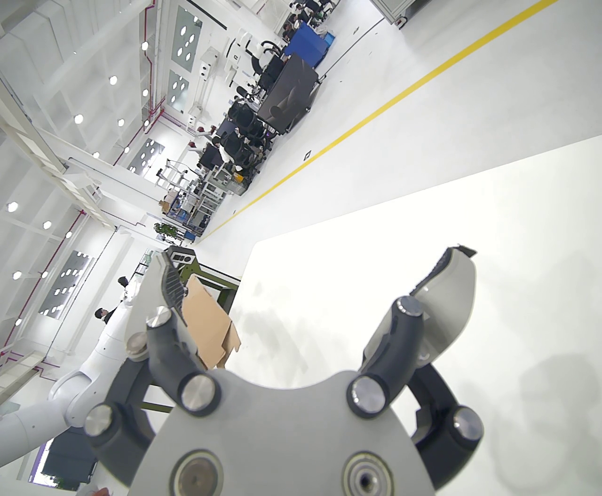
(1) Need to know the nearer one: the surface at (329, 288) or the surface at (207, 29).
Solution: The surface at (329, 288).
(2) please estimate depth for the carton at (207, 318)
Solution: Roughly 16.4 inches.
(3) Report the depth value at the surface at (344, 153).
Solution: Roughly 72.1 inches.
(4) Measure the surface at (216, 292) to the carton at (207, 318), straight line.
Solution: Roughly 38.0 inches.
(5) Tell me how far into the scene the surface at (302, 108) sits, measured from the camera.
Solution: Roughly 107.5 inches.
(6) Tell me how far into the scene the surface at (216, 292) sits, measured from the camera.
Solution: Roughly 51.6 inches.
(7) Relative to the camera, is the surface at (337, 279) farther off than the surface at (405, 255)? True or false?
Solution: True.
